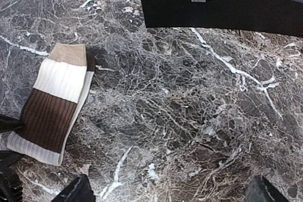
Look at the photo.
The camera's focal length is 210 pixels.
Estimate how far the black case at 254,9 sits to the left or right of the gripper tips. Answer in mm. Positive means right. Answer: +100
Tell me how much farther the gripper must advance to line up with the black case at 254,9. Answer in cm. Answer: 21
